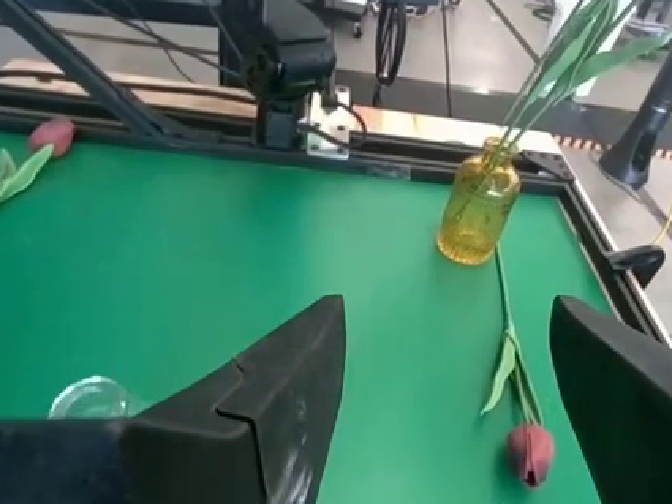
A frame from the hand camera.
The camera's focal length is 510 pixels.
Would at least one of these be false in the camera view: 'the yellow vase is right of the gripper', 'the gripper is left of the yellow vase'?
Answer: No
If the photo were a map with north at the top, would the yellow vase be north of the leaf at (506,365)?
Answer: Yes
If the robot shifts sideways to the camera's left, does it go away from or toward the leaf?
Answer: Away from
If the photo is trimmed a little at a time from the top, which of the yellow vase or the leaf gets cut off first?
Answer: The yellow vase
